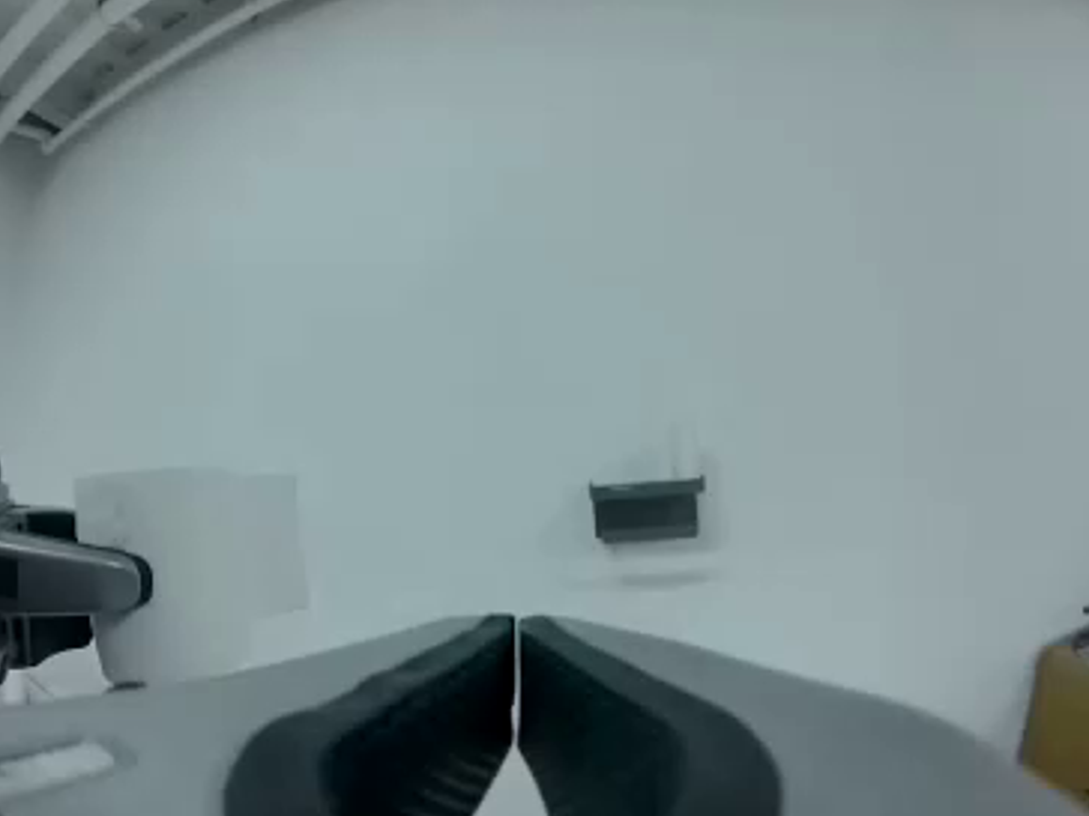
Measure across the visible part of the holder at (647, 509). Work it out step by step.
Physical size ≈ 17.1 cm
Edge pixels: (594, 515), (699, 507)
Size in pixels = √((699 - 594)² + (515 - 507)²) = 105 px
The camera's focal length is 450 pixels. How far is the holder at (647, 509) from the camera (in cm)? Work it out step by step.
Distance = focal length · physical size / size in pixels = 450 · 17.1 / 105 = 73.3 cm
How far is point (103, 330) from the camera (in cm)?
108.4
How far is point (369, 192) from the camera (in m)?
0.911
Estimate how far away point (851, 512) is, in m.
0.640
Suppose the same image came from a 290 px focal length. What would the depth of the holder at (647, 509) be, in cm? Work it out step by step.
Distance = focal length · physical size / size in pixels = 290 · 17.1 / 105 = 47.2 cm
